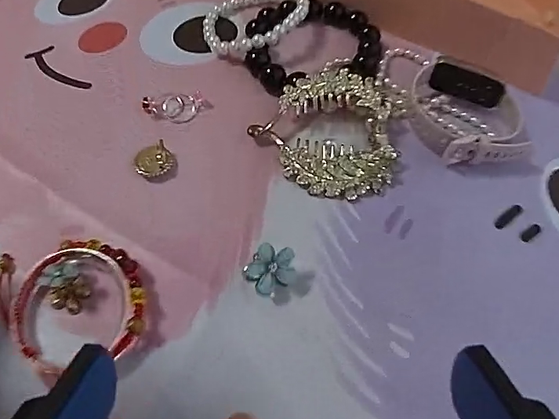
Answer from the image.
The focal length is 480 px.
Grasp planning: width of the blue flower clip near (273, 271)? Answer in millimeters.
About 21 millimeters

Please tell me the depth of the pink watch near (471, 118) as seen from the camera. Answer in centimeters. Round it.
About 26 centimeters

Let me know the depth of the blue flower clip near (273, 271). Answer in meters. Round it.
About 0.21 meters

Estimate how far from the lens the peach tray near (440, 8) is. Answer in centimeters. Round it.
About 26 centimeters

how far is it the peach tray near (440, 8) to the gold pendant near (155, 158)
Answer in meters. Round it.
About 0.19 meters

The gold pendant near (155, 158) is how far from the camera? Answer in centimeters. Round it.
About 23 centimeters

